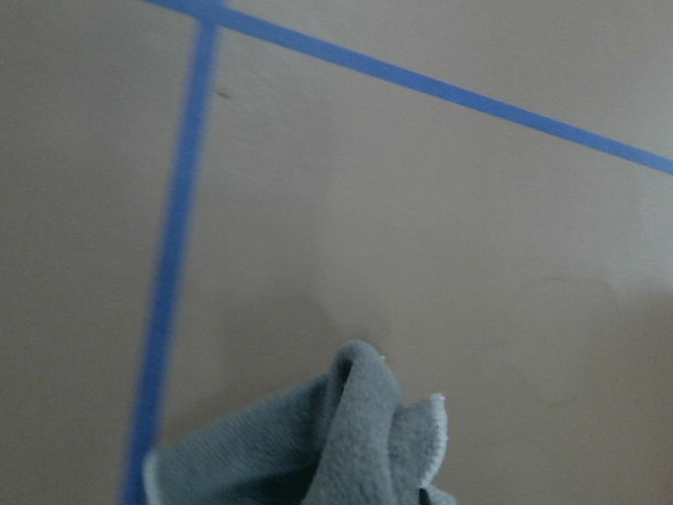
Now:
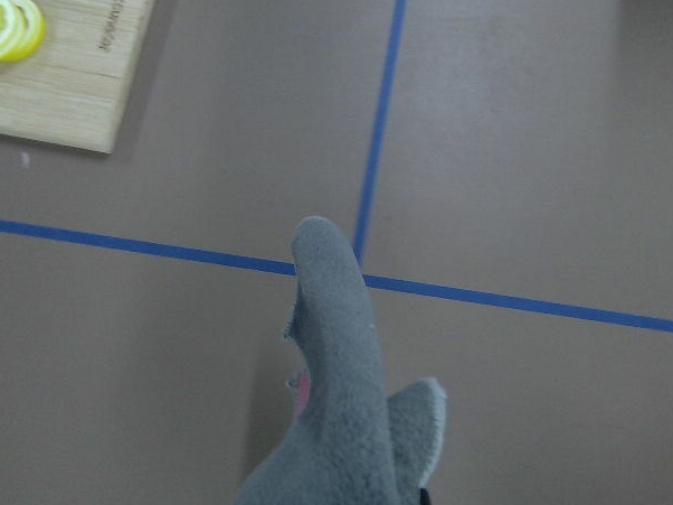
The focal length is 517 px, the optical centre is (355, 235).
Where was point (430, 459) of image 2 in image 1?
moved
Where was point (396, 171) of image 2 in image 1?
out of view
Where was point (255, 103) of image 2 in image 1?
out of view
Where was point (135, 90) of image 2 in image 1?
out of view
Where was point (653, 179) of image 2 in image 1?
out of view
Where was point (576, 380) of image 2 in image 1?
[521, 204]
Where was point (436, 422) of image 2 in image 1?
moved
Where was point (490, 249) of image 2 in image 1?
[411, 3]
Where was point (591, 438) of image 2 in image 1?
[540, 285]
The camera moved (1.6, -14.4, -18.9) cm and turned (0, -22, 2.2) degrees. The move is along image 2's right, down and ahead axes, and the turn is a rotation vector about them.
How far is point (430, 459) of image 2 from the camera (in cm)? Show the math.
Same point in image 1: it moved, so can't triangulate
Estimated depth: about 18.3 cm
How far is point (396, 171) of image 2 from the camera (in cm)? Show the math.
Same point in image 1: out of view, so can't triangulate
Estimated depth: about 45.5 cm
